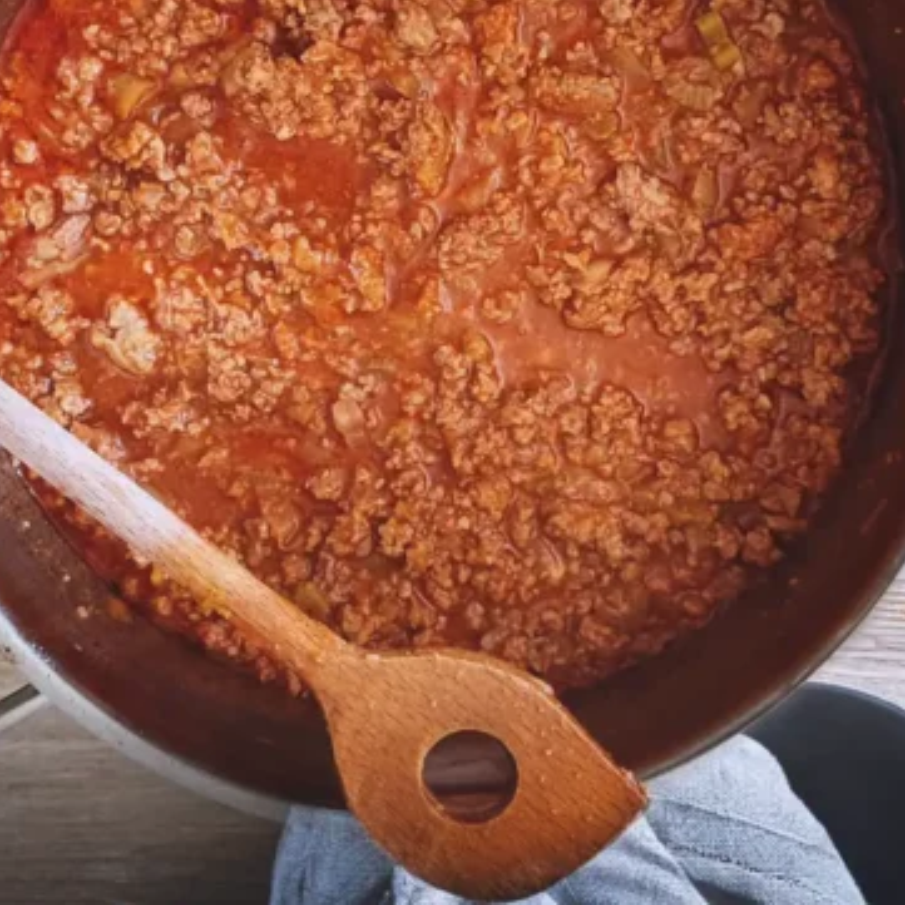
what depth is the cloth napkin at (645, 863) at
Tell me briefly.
Looking through the camera, the cloth napkin at (645, 863) is about 0.613 metres away.
